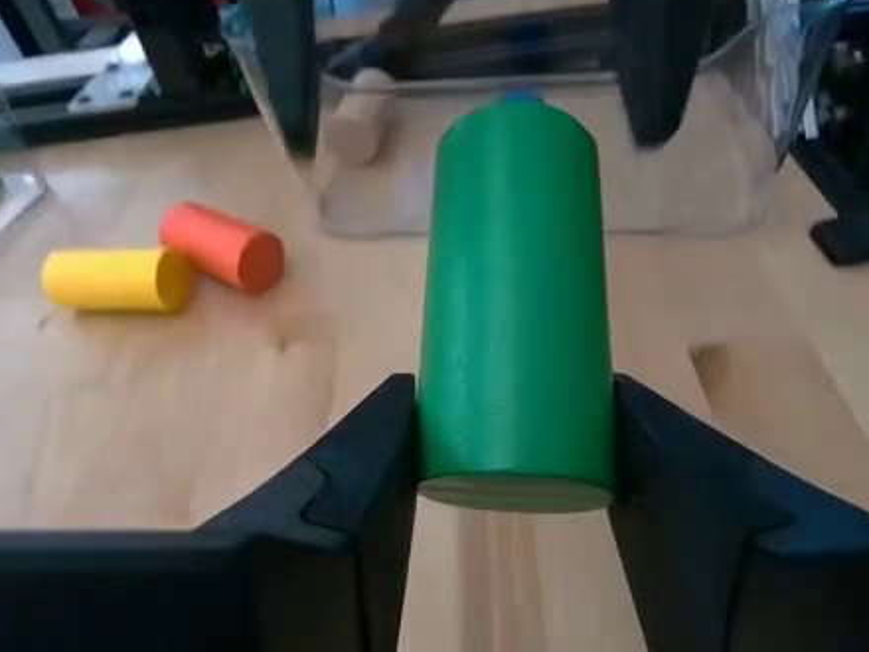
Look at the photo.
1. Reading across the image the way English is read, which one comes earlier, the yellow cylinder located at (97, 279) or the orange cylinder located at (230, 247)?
the yellow cylinder
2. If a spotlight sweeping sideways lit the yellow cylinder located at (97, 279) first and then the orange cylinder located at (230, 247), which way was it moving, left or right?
right
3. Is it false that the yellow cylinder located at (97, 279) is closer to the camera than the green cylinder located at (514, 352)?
yes
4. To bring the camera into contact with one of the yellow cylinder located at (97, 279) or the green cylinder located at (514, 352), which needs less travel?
the green cylinder
